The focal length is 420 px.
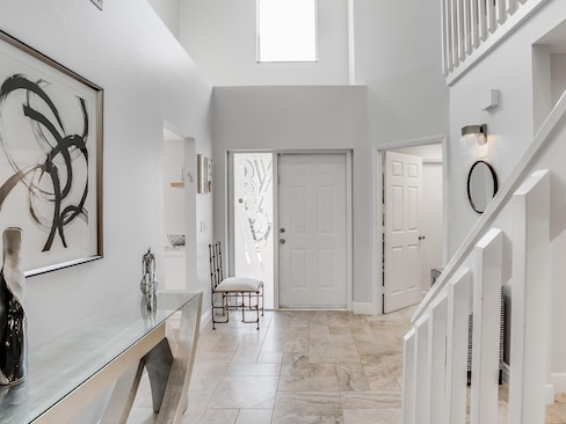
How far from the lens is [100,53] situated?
8.10ft

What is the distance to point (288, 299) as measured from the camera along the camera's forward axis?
5.30 meters

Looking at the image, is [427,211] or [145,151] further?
[427,211]

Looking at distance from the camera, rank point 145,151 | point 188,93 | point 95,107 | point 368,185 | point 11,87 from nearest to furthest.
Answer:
point 11,87
point 95,107
point 145,151
point 188,93
point 368,185

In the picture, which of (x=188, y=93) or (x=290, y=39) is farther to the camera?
(x=290, y=39)

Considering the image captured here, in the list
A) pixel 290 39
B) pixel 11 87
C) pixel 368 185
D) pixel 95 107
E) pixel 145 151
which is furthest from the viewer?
pixel 290 39

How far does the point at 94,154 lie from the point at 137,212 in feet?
2.10

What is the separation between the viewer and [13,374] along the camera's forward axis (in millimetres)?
1373

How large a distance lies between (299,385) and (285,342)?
0.97m

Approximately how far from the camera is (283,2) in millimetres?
6194

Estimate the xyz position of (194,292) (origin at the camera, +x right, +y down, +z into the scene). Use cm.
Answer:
(-54, 50, 262)

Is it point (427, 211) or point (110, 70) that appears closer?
point (110, 70)

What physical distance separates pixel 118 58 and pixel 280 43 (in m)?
3.98

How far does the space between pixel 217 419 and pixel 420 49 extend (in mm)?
3791

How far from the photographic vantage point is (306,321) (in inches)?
185

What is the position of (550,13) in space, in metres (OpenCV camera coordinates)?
(1.53, -1.14, 2.25)

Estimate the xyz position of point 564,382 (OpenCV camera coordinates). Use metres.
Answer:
(1.90, 1.16, 2.67)

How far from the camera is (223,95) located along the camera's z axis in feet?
17.0

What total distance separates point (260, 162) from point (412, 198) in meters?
2.13

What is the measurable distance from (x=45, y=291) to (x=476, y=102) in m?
3.17

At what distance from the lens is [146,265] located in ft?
8.80

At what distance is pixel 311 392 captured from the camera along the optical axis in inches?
115

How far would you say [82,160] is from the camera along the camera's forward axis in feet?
7.47
